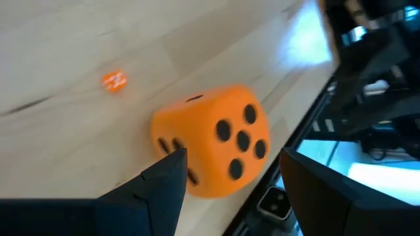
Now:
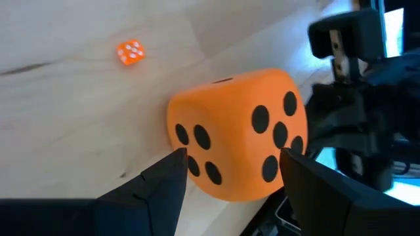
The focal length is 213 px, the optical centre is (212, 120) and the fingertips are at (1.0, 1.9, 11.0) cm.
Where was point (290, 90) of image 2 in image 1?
[248, 103]
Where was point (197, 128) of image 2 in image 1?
[174, 142]
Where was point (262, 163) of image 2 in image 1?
[228, 166]
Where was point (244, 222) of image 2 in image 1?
[230, 216]
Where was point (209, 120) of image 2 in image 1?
[184, 132]
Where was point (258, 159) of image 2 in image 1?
[225, 163]
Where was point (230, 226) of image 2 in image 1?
[217, 221]
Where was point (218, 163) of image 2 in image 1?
[194, 167]
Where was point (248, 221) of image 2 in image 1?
[233, 215]
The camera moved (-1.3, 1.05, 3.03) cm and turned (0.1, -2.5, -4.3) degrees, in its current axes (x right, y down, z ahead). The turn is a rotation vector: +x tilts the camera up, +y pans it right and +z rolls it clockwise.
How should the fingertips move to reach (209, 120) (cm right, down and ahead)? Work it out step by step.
Match in image 1: (184, 132)
Lens distortion: small
Without the rotation = (184, 132) rotated by (-0.1, 2.5, 4.3) degrees = (193, 131)
Disparity in x = 193 − 209 = -16 px
Pixels from centre = 193 − 212 = -19 px
Depth = (focal length × move right − pixels from centre × move ahead) / disparity = (213 × (-1.3) − (-19) × 3.03) / (-16) = (-276.9 − (-57.57)) / (-16) = -219.33 / (-16) = 13.7 cm
Right of the camera = (x − centre x) × depth / focal length = (209 − 212) × 13.7 / 213 = -0.2 cm
Down from the camera = (y − centre y) × depth / focal length = (120 − 120) × 13.7 / 213 = 0.0 cm
From the fingertips = (right, down, depth) − fingertips = (-0.2, 0.0, 13.7) − (1.0, 1.9, 11.0) = (-1.2, -1.9, 2.7) cm
Between the fingers? no
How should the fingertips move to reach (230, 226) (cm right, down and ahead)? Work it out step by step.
Match in image 1: (217, 221)
Lens distortion: small, but the point shifts too little to triangulate reliably
Depth ≈ 24.5 cm
Right of the camera ≈ 2.2 cm
Down from the camera ≈ 12.3 cm
From the fingertips = (right, down, depth) − fingertips = (2.2, 12.3, 24.5) − (1.0, 1.9, 11.0) = (1.2, 10.4, 13.5) cm
Between the fingers? no
